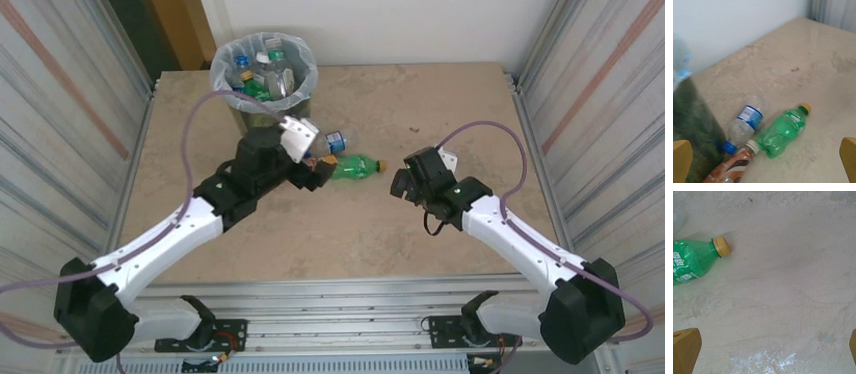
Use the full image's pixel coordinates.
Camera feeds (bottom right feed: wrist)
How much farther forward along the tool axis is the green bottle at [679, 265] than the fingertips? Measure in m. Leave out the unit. 0.127
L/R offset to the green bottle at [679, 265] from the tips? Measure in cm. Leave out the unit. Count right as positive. -13.5
